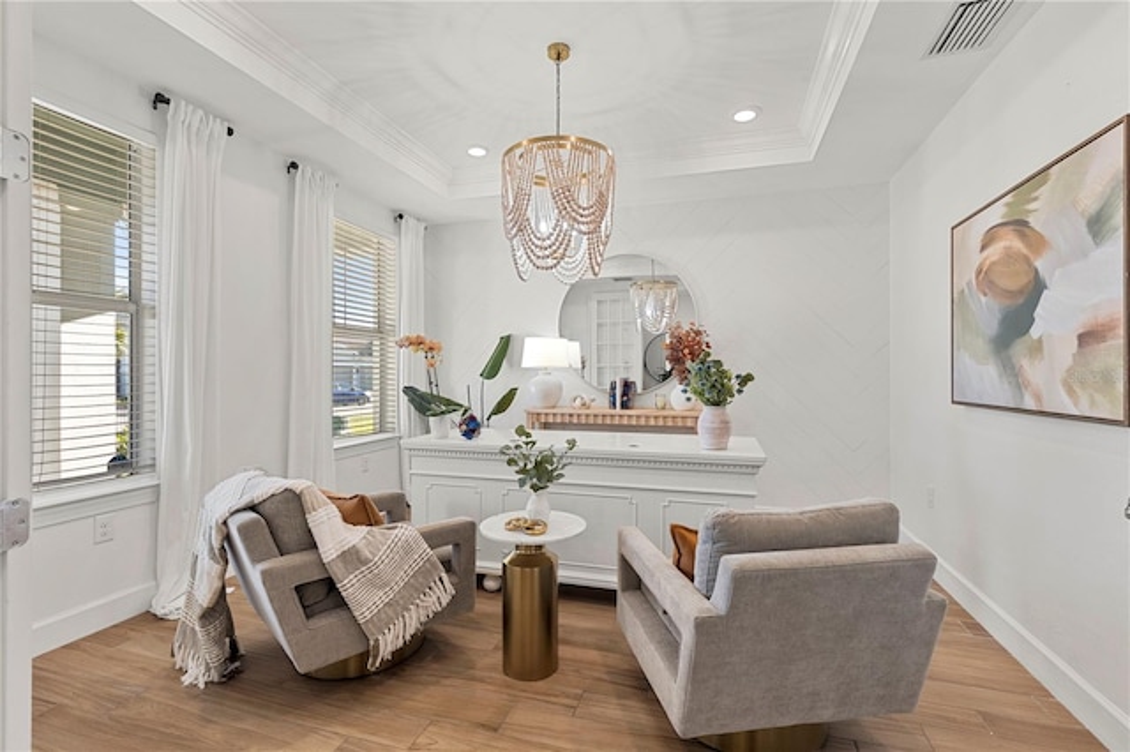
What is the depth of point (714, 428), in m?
2.81
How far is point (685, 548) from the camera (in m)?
1.92
